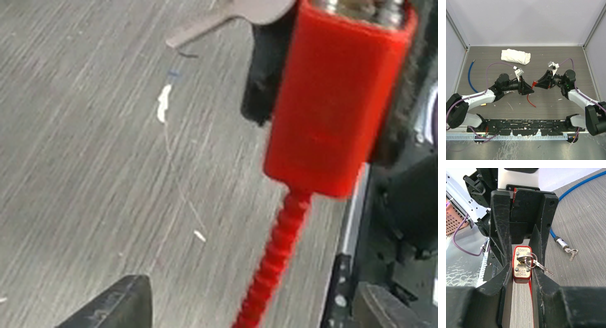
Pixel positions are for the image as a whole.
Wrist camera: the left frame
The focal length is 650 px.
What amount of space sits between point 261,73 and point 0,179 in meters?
0.241

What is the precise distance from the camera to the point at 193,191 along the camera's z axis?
39.6 centimetres

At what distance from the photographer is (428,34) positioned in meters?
0.118

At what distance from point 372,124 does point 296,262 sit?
1.049 feet

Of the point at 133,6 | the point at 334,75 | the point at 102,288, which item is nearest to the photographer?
the point at 334,75

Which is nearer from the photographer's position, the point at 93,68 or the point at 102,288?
the point at 102,288

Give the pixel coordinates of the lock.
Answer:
(340, 91)

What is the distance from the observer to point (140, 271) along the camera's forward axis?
1.145ft

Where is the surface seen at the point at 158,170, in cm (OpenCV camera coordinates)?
(-3.5, 0.4, 39.0)

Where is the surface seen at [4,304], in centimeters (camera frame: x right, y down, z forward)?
(-9.9, 6.5, 30.0)

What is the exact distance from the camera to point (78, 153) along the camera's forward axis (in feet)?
1.196

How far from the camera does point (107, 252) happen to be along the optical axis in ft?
1.126

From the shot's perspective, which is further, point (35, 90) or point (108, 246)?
point (35, 90)

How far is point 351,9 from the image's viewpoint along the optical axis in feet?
0.344

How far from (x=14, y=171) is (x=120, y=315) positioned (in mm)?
241

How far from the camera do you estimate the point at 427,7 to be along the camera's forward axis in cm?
11.9

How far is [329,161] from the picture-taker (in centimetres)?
10.9

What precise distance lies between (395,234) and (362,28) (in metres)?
0.386
